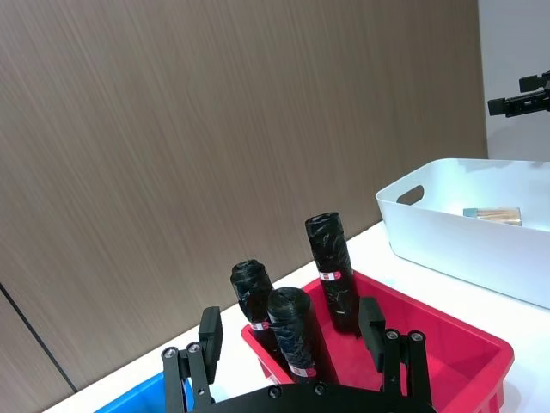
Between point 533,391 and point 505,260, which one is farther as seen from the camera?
point 505,260

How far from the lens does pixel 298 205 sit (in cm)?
62.2

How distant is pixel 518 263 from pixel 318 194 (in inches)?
12.99

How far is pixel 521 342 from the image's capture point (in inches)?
14.65

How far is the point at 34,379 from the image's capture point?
0.47m

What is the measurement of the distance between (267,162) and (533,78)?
385mm

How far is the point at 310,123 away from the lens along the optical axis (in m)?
0.61

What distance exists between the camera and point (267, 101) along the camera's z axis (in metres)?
0.56

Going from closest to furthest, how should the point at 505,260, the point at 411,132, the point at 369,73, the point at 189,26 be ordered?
the point at 505,260
the point at 189,26
the point at 369,73
the point at 411,132

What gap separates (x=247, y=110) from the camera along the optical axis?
55.2 cm

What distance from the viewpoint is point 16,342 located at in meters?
0.45

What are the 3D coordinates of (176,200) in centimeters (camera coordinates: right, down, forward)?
(-15.4, -0.3, 52.1)

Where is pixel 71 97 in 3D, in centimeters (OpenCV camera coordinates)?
(-27.1, -13.8, 44.4)

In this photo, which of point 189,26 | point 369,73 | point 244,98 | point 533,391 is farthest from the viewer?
point 369,73

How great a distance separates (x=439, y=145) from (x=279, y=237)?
0.43 meters

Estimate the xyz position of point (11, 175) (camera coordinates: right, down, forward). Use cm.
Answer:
(-33.6, -3.4, 42.5)

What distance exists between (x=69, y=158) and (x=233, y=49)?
28.7 centimetres

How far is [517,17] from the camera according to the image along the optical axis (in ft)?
2.25

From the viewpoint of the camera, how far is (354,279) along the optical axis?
1.510ft

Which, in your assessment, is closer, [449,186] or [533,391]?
[533,391]

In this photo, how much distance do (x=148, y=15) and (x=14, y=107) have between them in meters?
0.21

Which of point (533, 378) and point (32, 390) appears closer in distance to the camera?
point (533, 378)

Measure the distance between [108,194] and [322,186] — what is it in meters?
0.36
